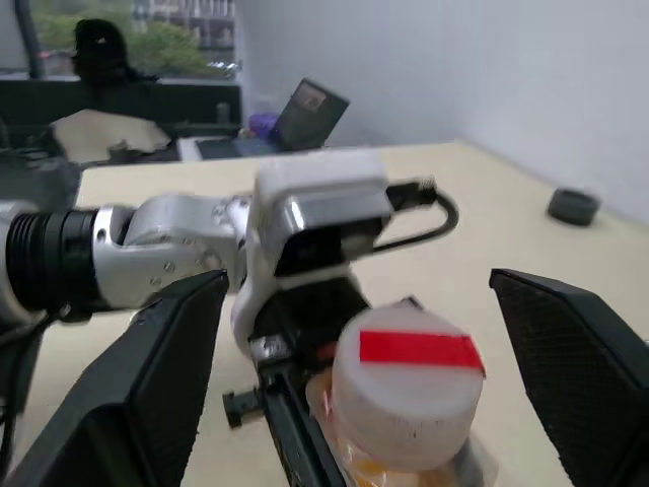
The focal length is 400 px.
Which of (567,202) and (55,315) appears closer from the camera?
(55,315)

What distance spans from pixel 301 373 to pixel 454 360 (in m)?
0.06

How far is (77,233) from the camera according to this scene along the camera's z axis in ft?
0.69

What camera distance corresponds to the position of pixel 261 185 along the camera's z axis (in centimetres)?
13.9

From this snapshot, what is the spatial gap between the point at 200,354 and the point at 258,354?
0.08m

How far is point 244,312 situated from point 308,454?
0.281 ft

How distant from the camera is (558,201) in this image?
606 mm

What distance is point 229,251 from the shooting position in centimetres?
22.1

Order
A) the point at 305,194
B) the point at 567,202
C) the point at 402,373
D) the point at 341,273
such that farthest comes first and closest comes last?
the point at 567,202 → the point at 341,273 → the point at 305,194 → the point at 402,373

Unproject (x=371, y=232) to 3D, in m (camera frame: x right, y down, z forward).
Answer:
(0.018, -0.004, 0.151)

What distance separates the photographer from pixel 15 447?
0.24 meters

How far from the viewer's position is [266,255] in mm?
161

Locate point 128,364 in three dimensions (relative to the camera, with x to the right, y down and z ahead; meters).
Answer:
(-0.031, 0.019, 0.062)

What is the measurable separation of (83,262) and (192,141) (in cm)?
94.3

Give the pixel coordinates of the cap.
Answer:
(408,379)

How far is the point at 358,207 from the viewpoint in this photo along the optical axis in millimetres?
138

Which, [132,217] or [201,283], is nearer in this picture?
[201,283]

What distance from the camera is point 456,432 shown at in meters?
0.10
